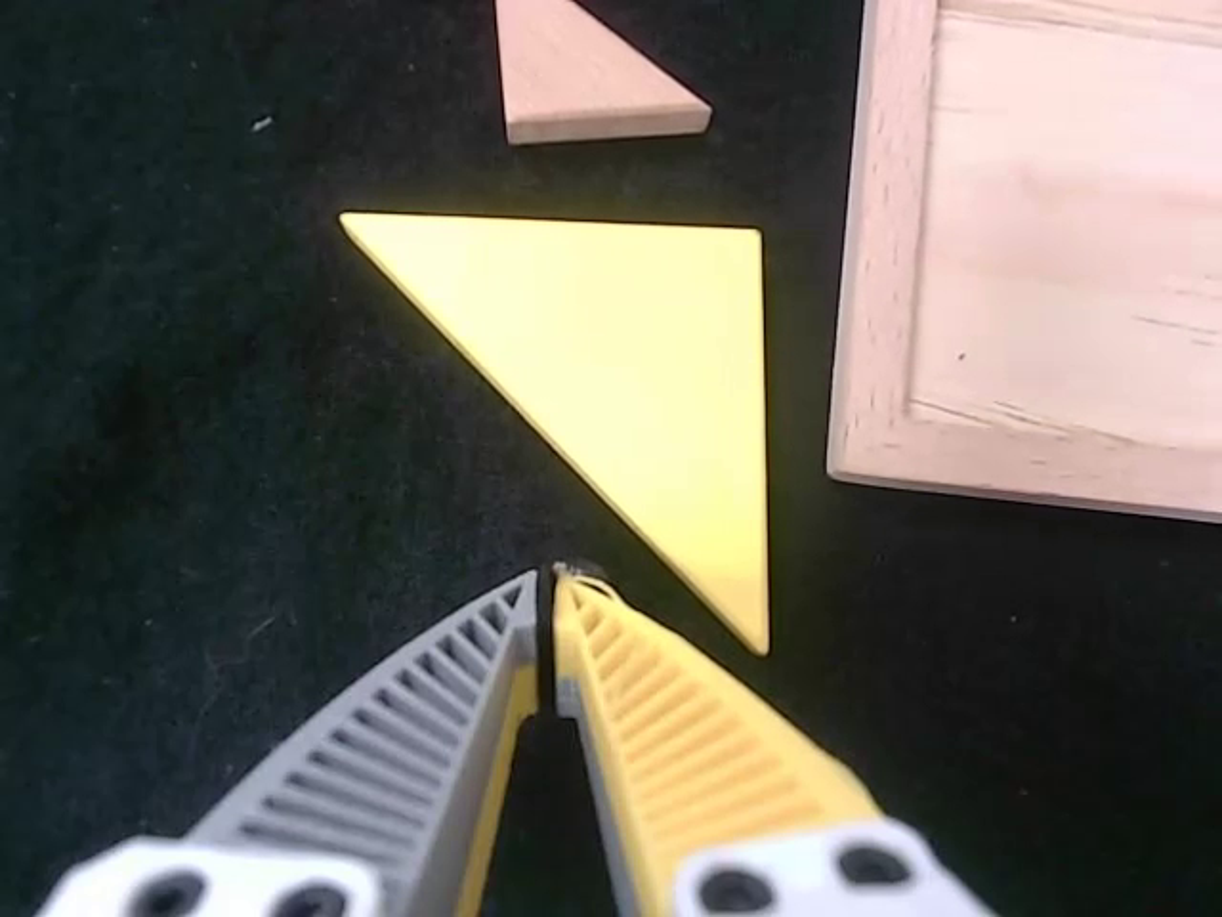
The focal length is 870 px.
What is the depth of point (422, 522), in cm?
13.8
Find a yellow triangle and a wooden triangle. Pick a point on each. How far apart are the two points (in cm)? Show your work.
Yellow triangle: pixel (629, 363), depth ≈ 14.2 cm
Wooden triangle: pixel (585, 79), depth ≈ 14.8 cm
Gap in the image plane ≈ 5.0 cm
Depth gap = 14.8 − 14.2 = 0.6 cm
Straight-line distance = √(gap in the image plane² + depth gap²) = √(5.0² + 0.6²) = 5.0 cm
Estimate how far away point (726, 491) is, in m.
0.139
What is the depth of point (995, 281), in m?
0.144
